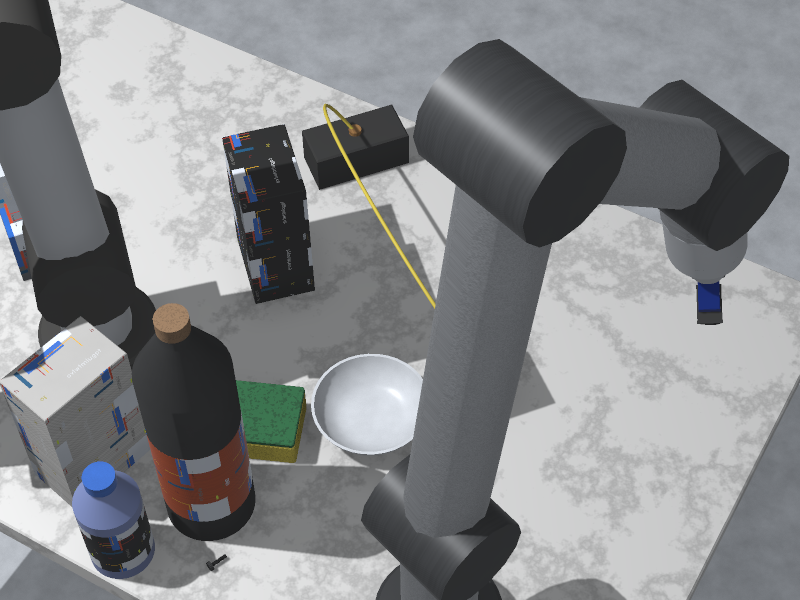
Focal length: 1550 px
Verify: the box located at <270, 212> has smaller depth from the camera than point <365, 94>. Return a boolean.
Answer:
True
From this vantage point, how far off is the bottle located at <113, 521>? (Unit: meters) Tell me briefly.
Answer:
Close to 1.41 metres.
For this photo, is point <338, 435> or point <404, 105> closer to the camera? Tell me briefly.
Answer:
Point <338, 435>.
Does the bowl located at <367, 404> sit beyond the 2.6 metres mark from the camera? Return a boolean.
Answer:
False
